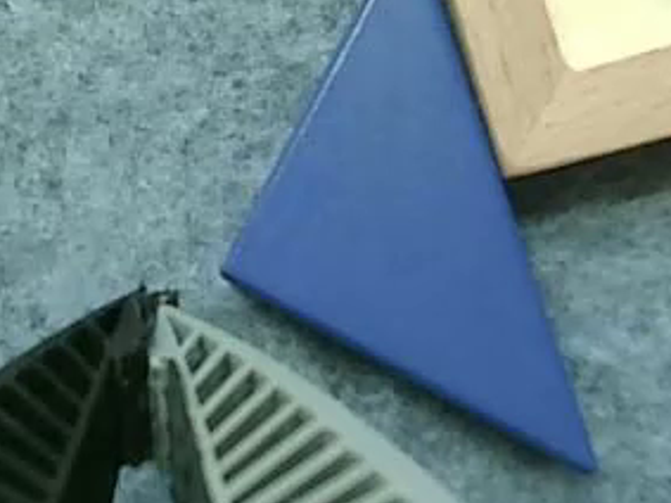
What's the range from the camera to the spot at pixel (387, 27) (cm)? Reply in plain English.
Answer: That's 12.6 cm.
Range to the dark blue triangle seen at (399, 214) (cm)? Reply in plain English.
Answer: Approximately 12.6 cm.
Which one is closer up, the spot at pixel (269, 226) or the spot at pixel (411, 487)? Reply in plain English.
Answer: It's the spot at pixel (411, 487).
